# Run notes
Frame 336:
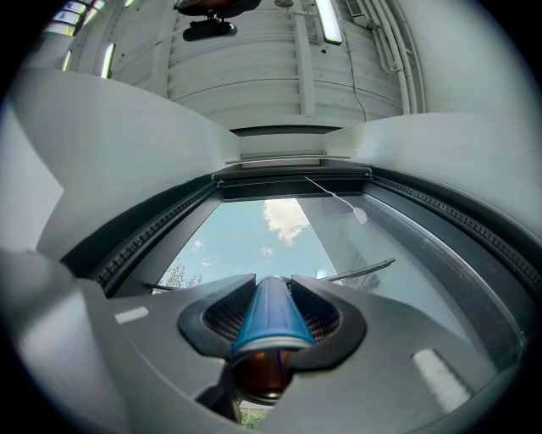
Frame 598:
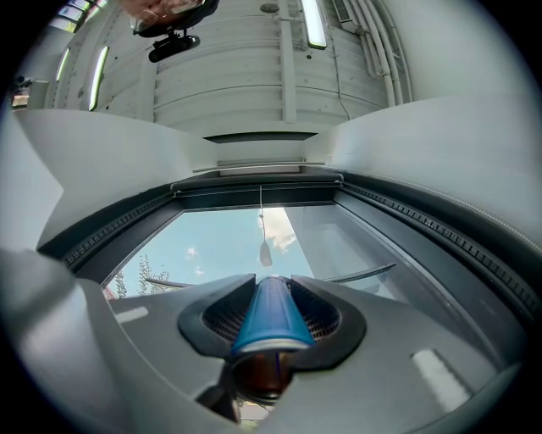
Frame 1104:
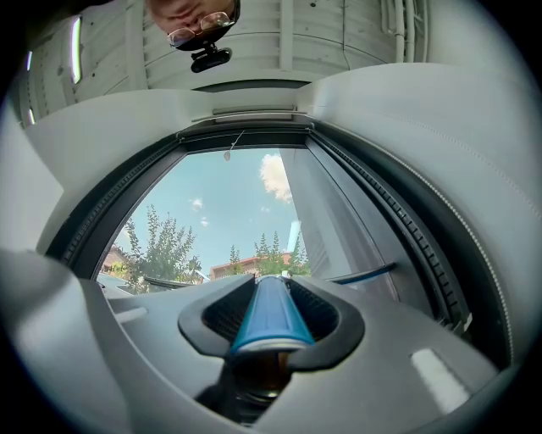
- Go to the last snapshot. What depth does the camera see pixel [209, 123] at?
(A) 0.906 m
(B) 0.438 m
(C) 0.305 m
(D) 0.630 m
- (A) 0.906 m
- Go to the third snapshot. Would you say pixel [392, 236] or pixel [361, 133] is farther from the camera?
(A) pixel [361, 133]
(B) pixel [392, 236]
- (A) pixel [361, 133]
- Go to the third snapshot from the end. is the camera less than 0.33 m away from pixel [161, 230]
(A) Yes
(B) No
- (A) Yes
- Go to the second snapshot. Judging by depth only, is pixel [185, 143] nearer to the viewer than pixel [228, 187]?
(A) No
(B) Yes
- (A) No
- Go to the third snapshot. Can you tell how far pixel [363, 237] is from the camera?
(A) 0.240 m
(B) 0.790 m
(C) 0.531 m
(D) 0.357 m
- (A) 0.240 m
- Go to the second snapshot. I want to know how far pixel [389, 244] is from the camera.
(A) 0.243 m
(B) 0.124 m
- (A) 0.243 m
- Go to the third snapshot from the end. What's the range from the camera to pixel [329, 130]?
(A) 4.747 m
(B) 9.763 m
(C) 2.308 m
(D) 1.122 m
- (D) 1.122 m
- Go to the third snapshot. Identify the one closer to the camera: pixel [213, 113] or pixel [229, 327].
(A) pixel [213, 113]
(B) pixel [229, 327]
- (B) pixel [229, 327]
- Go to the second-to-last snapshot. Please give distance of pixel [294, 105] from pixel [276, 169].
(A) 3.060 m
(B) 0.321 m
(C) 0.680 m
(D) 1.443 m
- (C) 0.680 m
